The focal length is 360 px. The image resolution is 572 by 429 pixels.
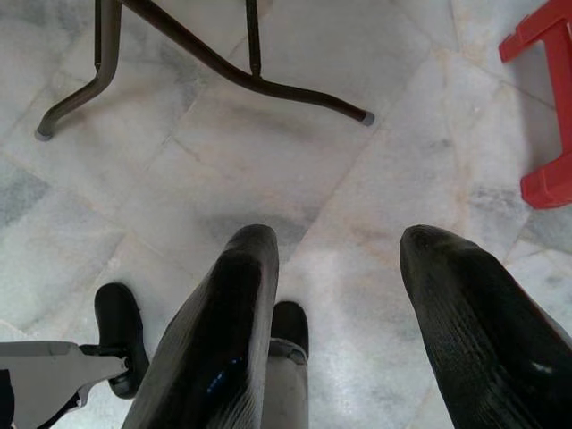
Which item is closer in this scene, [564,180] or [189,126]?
[564,180]

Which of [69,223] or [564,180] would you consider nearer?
[564,180]

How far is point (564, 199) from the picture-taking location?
23.53 inches

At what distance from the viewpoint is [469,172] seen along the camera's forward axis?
26.44 inches

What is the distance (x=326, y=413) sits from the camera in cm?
60.8

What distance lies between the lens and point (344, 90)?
703 mm

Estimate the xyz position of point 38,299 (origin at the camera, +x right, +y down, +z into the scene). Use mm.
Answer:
(-450, 159, 650)

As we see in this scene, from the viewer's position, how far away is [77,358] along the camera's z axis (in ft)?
1.489

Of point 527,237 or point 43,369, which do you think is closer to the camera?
point 43,369

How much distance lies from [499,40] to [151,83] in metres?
0.702

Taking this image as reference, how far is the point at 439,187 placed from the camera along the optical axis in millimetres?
668

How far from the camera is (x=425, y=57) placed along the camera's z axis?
0.714m

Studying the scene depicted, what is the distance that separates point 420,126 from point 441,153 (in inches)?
2.53

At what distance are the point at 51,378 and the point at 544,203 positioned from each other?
2.564 ft

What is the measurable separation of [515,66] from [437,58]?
15.2cm

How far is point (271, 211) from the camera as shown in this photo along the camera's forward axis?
0.665m

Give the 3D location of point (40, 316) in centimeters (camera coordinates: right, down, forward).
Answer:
(-44.3, 18.8, 64.5)
